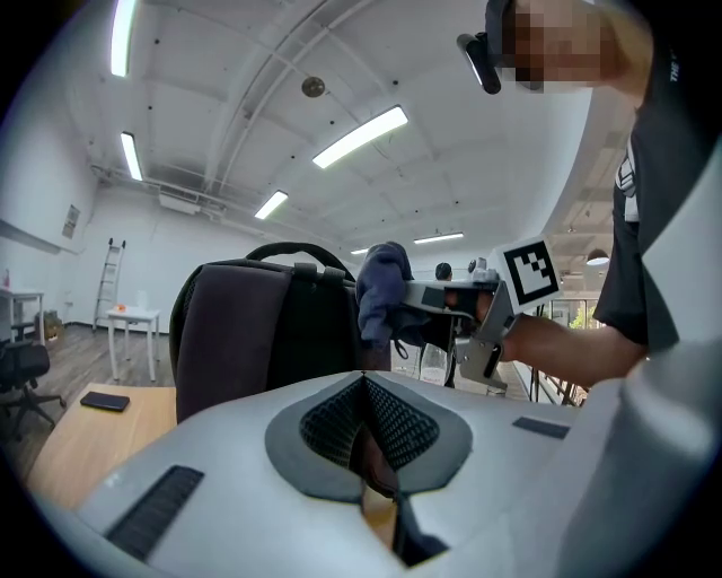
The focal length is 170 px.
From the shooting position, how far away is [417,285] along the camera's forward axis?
181 mm

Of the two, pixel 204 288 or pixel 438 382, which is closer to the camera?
pixel 204 288

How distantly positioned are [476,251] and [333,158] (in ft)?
14.749

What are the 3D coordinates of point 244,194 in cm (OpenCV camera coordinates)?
(-285.9, -229.8, 336.5)

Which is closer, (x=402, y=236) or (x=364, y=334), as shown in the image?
(x=364, y=334)

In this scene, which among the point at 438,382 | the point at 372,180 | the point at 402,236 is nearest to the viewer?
the point at 438,382

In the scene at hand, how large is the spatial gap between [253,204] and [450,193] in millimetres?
4741

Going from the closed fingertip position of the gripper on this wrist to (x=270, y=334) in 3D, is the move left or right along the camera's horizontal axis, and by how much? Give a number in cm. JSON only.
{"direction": "left", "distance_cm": 8.7}

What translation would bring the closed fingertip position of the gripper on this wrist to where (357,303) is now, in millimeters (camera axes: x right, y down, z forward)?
(-13, -37, 85)

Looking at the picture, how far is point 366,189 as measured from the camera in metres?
3.547

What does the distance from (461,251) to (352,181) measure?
142.75 inches

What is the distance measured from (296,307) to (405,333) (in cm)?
13.4

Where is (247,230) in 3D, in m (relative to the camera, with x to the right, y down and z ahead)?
(-2.871, -1.465, 3.713)

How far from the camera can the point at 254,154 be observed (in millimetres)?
2321

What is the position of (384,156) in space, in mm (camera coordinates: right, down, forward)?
(393, -2347, 2563)

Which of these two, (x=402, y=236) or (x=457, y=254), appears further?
(x=402, y=236)

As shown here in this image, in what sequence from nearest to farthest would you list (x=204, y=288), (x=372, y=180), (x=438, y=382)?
1. (x=204, y=288)
2. (x=438, y=382)
3. (x=372, y=180)

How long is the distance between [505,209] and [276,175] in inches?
213.79

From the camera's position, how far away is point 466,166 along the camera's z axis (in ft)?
8.067

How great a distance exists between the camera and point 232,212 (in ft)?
11.008

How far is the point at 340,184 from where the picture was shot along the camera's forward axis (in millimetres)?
3432

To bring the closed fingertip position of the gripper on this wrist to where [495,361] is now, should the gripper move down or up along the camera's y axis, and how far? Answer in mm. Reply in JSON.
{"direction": "down", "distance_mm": 27}

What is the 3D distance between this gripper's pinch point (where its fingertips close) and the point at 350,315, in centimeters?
8.7

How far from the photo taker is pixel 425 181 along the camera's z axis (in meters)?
3.094

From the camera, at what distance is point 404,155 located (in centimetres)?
251.3

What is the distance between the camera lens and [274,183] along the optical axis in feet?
10.678

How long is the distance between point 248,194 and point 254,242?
4.049 ft
